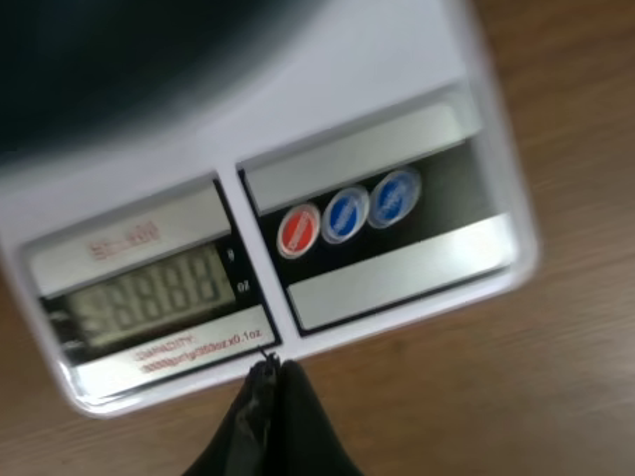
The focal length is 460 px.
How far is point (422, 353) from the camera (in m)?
0.15
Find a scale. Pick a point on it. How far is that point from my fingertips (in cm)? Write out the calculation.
Where the fingertips would meet: at (282, 385), depth ≈ 9.5 cm
Scale: at (278, 221), depth ≈ 13.3 cm
Ahead = object depth - fingertip depth = 13.3 - 9.5 = 3.8 cm
Right of the fingertips ≈ -0.1 cm
Down from the fingertips ≈ -3.5 cm
Straight-line distance = sqrt(ahead^2 + right^2 + down^2) = sqrt(3.8^2 + (-0.1)^2 + (-3.5)^2) = 5.2 cm
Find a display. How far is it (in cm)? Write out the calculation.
Position in the image: (178, 287)
Edge pixels: (78, 323), (225, 271)
Size in pixels = sqrt((225 - 78)^2 + (323 - 271)^2) = 156 px
Real size ≈ 5.0 cm
Distance from the camera = focal length * real size / size in pixels = 460 * 5.0 / 156 = 14.7 cm
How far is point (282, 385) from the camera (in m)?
0.08
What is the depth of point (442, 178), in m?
0.13
